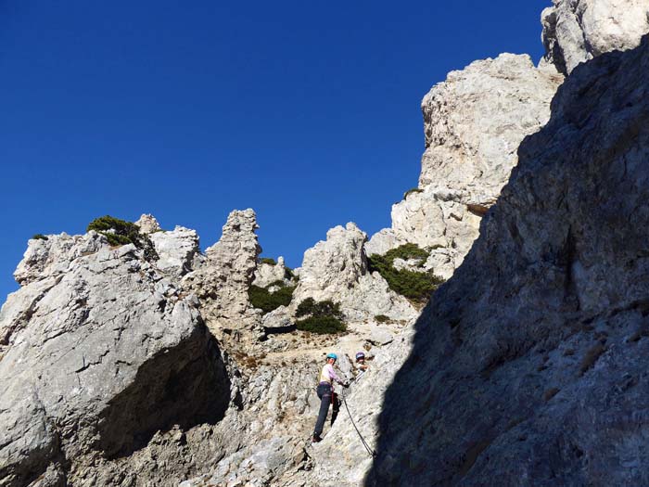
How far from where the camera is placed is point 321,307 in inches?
1303

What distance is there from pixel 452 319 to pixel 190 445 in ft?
34.6

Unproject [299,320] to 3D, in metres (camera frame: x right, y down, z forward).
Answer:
(-1.91, 5.78, 30.81)

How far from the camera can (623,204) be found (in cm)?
790

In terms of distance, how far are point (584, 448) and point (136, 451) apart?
13.8 meters

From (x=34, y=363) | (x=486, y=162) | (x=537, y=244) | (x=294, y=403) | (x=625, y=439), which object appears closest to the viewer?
(x=625, y=439)

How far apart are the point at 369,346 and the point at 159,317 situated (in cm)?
1196

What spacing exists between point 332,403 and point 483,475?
8.77 meters

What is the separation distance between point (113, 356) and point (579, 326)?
48.0ft

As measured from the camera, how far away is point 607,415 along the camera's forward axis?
5.79 m

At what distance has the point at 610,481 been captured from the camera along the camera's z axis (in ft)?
17.1

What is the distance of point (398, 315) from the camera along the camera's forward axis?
32531 millimetres

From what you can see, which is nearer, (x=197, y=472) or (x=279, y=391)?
(x=197, y=472)

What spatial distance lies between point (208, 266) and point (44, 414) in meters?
13.6

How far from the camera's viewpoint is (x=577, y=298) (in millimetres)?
8711

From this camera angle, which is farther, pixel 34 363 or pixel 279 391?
pixel 279 391

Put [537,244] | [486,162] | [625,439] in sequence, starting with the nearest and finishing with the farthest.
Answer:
[625,439]
[537,244]
[486,162]

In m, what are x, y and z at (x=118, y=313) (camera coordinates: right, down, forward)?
(-8.18, 2.76, 16.27)

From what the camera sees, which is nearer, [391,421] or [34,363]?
[391,421]

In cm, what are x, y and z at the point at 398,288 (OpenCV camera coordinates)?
(718, 433, 3997)

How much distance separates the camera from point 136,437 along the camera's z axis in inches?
564

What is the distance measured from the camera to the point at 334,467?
11.9 meters

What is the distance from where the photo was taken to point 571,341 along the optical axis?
316 inches
